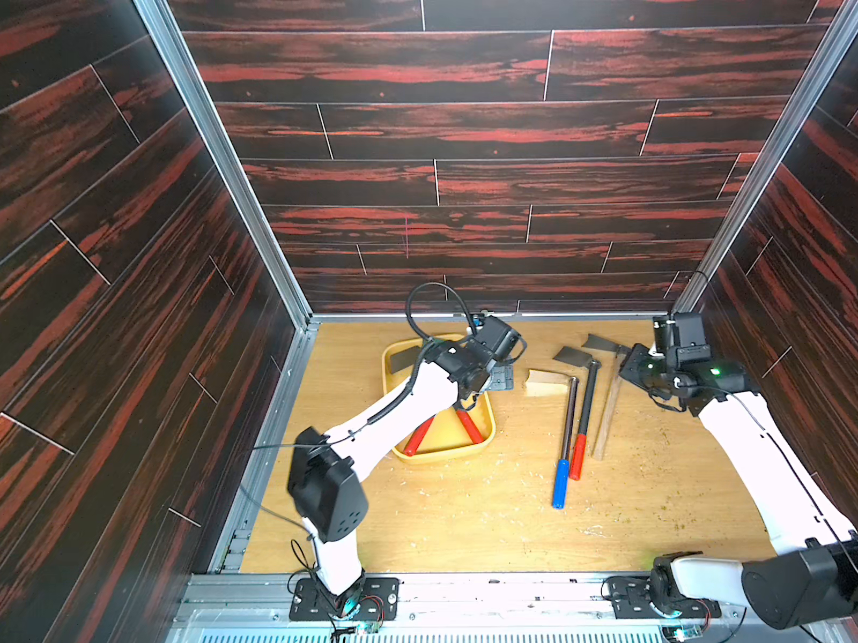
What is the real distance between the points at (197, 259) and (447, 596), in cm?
83.7
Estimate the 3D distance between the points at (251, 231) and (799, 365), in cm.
127.6
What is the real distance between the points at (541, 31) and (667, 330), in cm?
57.4
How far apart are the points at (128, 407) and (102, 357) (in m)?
0.10
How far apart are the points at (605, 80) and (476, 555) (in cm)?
97.3
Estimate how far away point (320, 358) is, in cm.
114.9
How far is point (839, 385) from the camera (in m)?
0.71
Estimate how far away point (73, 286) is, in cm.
55.7
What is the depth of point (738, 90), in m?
0.78
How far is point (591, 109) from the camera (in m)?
0.79
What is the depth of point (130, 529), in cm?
63.8
